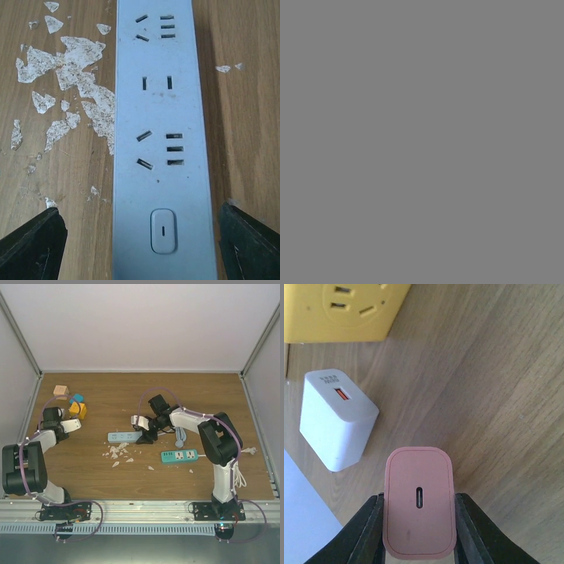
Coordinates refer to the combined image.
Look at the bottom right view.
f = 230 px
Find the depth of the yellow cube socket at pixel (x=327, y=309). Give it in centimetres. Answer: 8.7 centimetres
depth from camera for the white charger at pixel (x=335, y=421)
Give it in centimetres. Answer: 13.2 centimetres
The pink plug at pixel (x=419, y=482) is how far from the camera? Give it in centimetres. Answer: 9.0 centimetres
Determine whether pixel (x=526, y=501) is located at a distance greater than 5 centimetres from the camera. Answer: yes
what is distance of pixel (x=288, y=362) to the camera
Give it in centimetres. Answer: 21.1 centimetres
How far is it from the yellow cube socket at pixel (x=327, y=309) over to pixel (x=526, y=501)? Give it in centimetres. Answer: 11.6 centimetres
